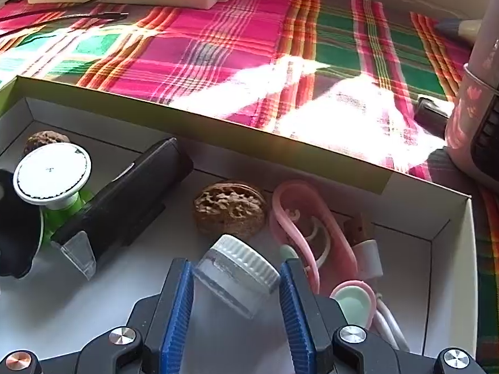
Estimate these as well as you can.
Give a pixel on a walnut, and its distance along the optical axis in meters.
x=230, y=208, 0.130m
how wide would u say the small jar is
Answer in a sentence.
The width across the small jar works out to 0.027m.
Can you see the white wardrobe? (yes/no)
No.
